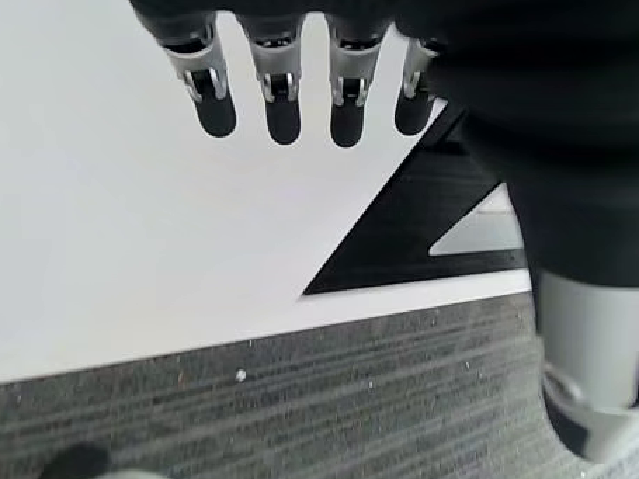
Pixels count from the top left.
- What's the range from the camera to the surface at [59, 259]?
- The distance between the camera and the surface at [59, 259] comes out to 35.7 centimetres.
- The surface at [336, 337] farther than the surface at [511, 159] by?
- The front-to-back separation from the surface at [511, 159] back to the surface at [336, 337] is 61.0 centimetres.
- The surface at [555, 378] or the surface at [96, 218], which one's closer?
- Between the surface at [96, 218] and the surface at [555, 378], the one that comes first in depth is the surface at [555, 378].
